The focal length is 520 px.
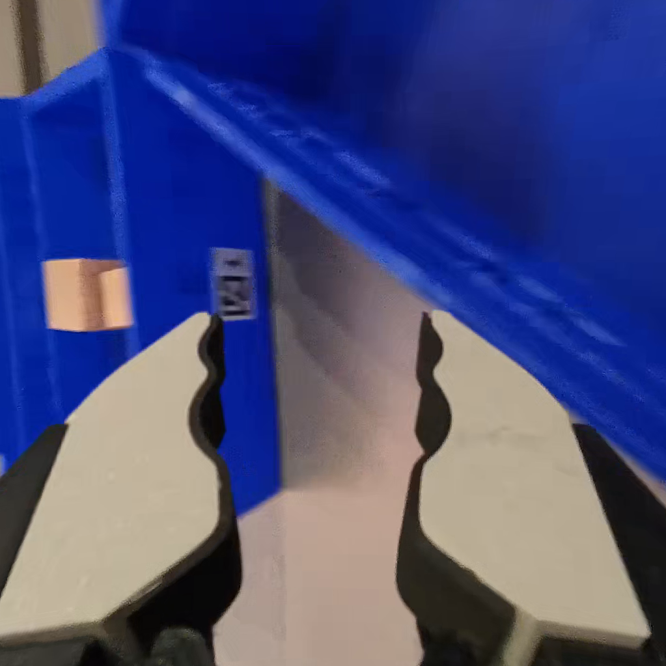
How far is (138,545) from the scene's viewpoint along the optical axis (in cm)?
6.8

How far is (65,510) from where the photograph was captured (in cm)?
7.2

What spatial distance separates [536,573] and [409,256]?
0.354 ft

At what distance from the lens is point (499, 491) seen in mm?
77

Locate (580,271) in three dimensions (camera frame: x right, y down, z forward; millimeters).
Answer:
(102, -24, 218)

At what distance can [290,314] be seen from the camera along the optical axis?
1.045 ft

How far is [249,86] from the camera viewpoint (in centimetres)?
27.2

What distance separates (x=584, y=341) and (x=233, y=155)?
21.4 centimetres

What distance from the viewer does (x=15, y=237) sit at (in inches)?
15.27

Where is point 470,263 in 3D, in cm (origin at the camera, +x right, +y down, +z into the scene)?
(4.7, -2.3, 18.1)

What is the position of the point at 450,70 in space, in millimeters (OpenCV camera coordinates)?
(54, -118, 246)

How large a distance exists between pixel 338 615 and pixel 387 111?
11.29 inches

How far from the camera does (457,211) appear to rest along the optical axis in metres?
0.239

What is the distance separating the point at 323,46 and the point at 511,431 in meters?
0.262

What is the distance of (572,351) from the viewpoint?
6.08 inches

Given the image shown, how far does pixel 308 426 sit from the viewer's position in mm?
317
